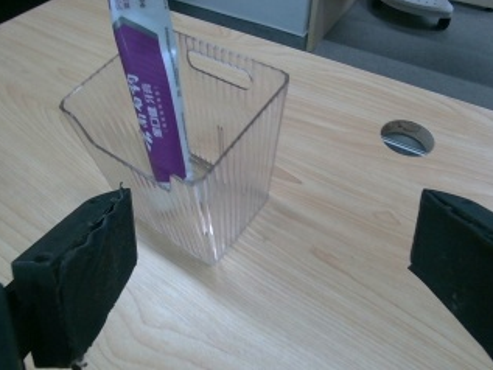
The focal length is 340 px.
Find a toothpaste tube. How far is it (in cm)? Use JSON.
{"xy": [145, 42], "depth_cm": 21.2}
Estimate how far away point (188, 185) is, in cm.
16.3
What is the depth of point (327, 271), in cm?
24.3
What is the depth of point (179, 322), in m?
0.223
